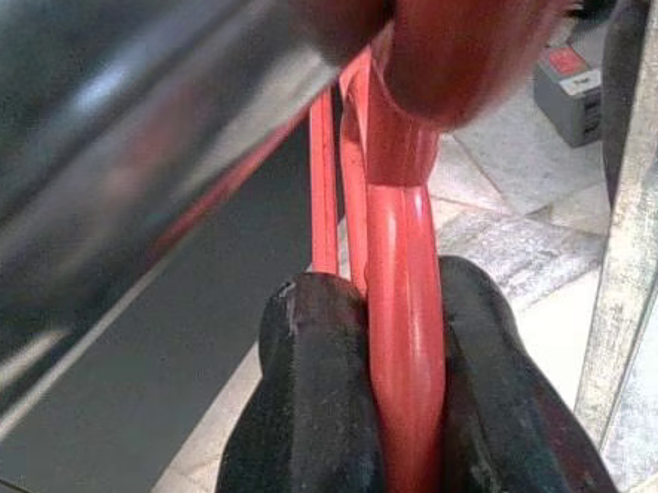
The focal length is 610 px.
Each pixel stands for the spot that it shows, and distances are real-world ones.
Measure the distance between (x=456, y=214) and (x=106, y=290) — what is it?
41.66 inches

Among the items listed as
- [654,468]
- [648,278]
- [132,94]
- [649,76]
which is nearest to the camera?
[132,94]

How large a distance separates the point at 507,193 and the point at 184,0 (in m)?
1.09

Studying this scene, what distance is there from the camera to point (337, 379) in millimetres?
65

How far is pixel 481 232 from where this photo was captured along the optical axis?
104.8 cm

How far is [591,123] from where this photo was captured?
107.4 cm

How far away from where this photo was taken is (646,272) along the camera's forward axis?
0.23 meters

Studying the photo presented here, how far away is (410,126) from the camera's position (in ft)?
0.21

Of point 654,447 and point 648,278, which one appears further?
point 654,447

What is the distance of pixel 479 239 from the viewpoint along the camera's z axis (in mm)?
1038

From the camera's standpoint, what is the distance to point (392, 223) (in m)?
0.07

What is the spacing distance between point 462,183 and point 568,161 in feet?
0.63

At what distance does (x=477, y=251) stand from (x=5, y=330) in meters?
1.01

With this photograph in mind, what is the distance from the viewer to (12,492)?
1.769ft

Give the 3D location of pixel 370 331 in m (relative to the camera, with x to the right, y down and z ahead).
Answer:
(0.005, 0.010, 0.070)

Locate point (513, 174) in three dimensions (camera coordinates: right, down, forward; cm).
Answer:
(34.0, -13.2, 110.8)

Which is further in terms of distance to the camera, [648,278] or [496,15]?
[648,278]

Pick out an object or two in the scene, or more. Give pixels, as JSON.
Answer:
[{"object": "red hanger", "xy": [404, 349]}]
